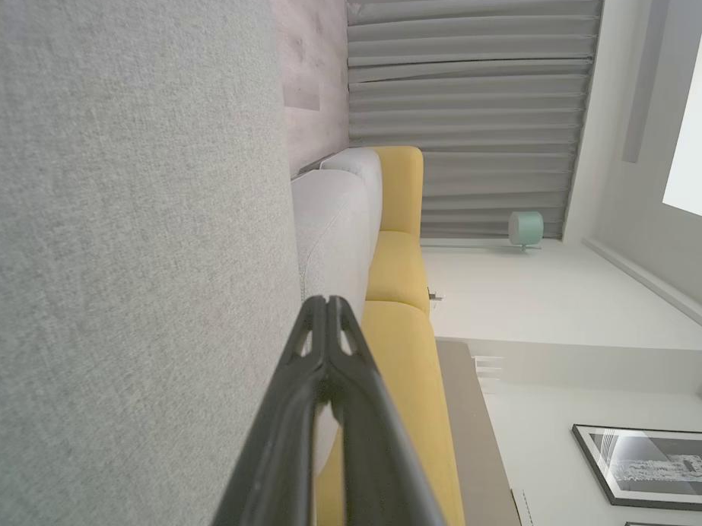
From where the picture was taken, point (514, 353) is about two hundred three centimetres away.
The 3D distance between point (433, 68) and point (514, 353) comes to two hundred fifty-two centimetres.
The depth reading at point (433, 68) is three hundred thirty-one centimetres.
